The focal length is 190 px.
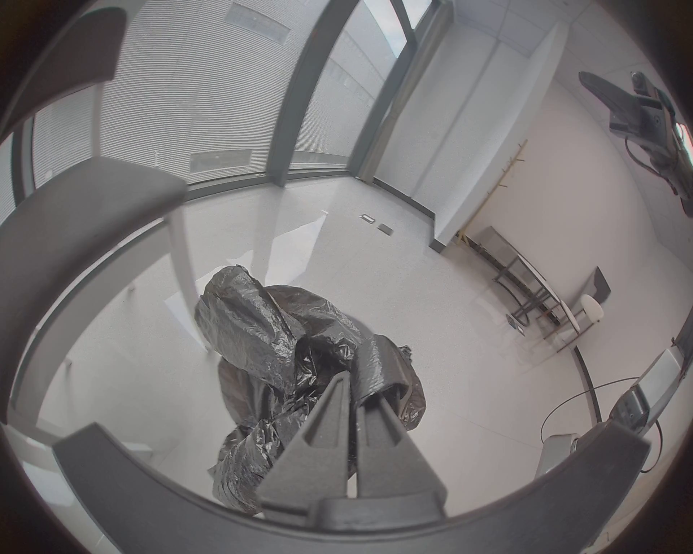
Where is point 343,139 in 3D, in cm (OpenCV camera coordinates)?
(-3.6, -163.0, 189.2)

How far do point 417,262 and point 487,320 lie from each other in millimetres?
679

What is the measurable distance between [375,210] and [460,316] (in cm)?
120.1

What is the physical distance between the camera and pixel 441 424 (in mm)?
515

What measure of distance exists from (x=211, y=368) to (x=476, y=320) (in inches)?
55.63

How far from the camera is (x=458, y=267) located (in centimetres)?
160.5

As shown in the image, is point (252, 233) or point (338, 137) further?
point (338, 137)

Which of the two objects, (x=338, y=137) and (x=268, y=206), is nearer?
(x=268, y=206)

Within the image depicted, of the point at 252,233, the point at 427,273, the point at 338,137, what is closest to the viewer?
the point at 252,233

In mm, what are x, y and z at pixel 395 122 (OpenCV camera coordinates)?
(646, -2056, 1986)

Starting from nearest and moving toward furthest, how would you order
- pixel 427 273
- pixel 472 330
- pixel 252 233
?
pixel 252 233 → pixel 472 330 → pixel 427 273

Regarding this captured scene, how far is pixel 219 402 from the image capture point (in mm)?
351

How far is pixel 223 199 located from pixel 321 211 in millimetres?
648

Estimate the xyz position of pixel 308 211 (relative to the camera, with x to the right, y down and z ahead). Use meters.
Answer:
(-0.257, -0.453, 1.208)

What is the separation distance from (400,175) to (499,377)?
266.0 cm

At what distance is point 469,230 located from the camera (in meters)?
2.314

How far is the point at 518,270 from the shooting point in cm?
208.4

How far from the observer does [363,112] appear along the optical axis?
1819 mm

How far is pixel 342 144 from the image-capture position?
194.9cm

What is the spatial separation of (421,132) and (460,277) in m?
2.056

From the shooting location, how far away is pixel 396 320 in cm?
79.9

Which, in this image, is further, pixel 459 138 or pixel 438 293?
pixel 459 138

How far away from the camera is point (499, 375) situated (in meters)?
0.794
